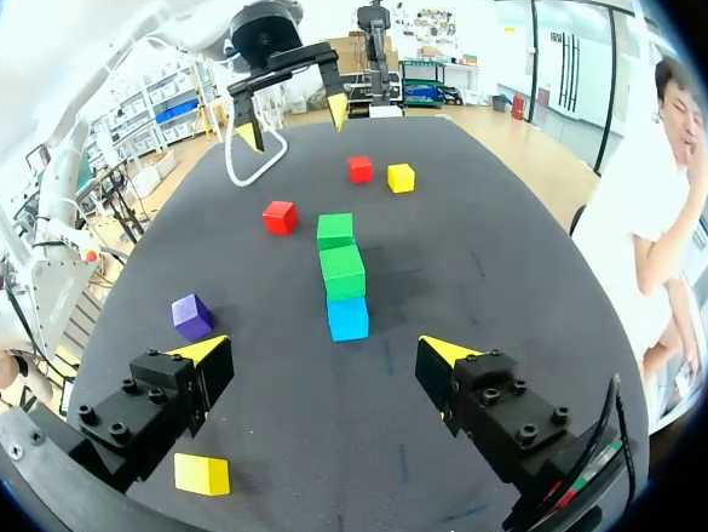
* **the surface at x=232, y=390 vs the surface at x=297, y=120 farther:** the surface at x=297, y=120
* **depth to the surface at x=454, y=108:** 3.33 meters
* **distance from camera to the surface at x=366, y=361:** 0.20 meters
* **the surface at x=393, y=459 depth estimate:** 0.14 meters
